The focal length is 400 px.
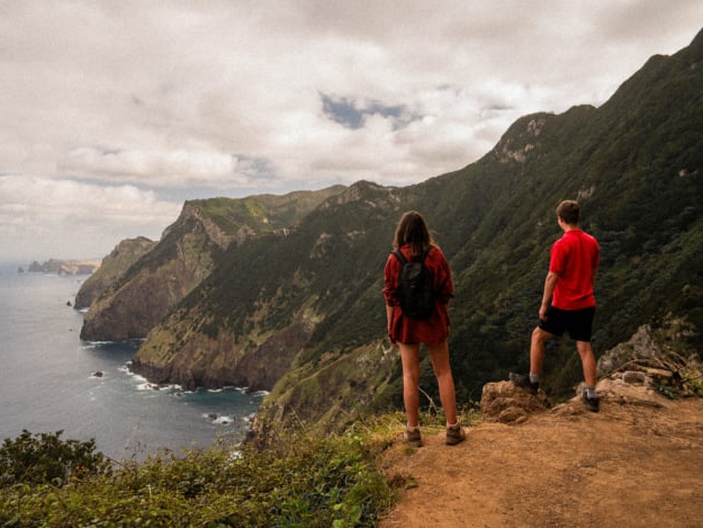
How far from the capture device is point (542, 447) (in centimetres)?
581

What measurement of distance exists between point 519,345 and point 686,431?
7080 cm

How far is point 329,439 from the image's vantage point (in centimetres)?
668

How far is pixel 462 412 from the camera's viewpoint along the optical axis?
8565 millimetres

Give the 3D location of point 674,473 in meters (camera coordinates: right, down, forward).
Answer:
(4.09, 2.65, 4.98)

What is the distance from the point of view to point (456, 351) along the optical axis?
7788 centimetres

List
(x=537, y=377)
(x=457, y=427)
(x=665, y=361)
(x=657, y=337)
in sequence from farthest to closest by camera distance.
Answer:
1. (x=657, y=337)
2. (x=665, y=361)
3. (x=537, y=377)
4. (x=457, y=427)

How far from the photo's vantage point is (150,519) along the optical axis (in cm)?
507

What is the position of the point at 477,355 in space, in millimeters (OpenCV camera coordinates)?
(23577, 17024, 74083)

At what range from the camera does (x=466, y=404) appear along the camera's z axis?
8.79 meters

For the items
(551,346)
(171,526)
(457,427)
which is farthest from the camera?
(551,346)

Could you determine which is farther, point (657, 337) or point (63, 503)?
point (657, 337)

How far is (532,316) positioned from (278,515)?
3073 inches

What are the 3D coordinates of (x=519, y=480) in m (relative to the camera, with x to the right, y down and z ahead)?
(2.15, 2.77, 5.07)

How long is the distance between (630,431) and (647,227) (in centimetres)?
8700

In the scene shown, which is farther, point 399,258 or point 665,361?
point 665,361

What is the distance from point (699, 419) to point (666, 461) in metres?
2.23

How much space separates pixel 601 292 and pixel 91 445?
70.8m

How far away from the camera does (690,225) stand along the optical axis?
2612 inches

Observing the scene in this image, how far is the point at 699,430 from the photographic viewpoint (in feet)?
20.6

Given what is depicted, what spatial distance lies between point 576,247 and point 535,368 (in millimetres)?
2360

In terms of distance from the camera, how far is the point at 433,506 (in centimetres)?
469

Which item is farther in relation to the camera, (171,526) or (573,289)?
(573,289)
